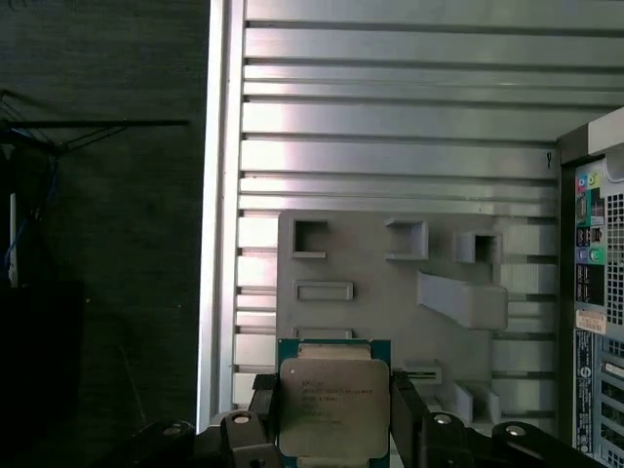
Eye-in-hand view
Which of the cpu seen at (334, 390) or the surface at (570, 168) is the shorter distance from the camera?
the cpu seen at (334, 390)
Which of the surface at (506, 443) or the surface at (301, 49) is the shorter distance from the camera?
the surface at (506, 443)
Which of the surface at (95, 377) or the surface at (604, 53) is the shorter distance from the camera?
the surface at (604, 53)
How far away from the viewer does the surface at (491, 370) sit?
39.3 cm
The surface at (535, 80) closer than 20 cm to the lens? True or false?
false
